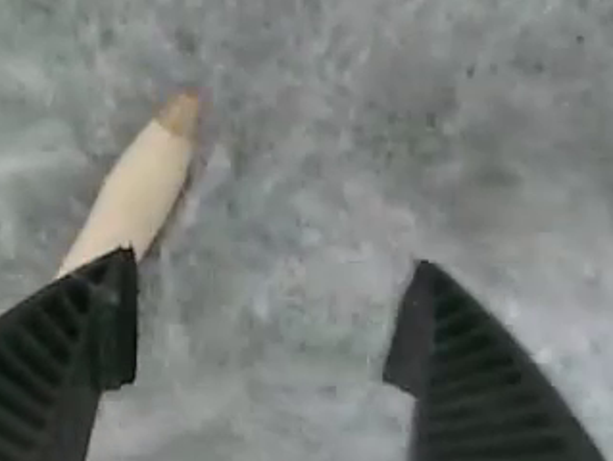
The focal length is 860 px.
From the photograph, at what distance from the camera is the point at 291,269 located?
14.3 cm

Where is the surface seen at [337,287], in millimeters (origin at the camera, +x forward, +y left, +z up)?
(144, -5, -9)

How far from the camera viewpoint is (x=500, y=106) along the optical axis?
13.3 cm

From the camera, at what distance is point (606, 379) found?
0.148 m

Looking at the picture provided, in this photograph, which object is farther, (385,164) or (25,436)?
(385,164)

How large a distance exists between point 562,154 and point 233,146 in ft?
0.162

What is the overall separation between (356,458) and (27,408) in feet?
0.234

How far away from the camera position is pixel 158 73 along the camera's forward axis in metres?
0.132

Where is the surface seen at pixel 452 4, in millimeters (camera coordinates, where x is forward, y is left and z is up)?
(128, -21, 33)

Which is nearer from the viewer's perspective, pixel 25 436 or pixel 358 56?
pixel 25 436

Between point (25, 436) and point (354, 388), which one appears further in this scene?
point (354, 388)

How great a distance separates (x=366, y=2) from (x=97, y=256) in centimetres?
5.8

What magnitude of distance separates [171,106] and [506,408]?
64 mm

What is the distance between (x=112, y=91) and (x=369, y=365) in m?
0.062

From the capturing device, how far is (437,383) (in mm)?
107

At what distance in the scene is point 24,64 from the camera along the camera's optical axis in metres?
0.132

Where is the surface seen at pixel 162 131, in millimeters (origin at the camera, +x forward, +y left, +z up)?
(132, 22, 15)

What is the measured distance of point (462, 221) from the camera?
0.139m

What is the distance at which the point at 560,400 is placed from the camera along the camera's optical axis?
0.345ft

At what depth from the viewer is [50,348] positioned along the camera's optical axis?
10.9cm
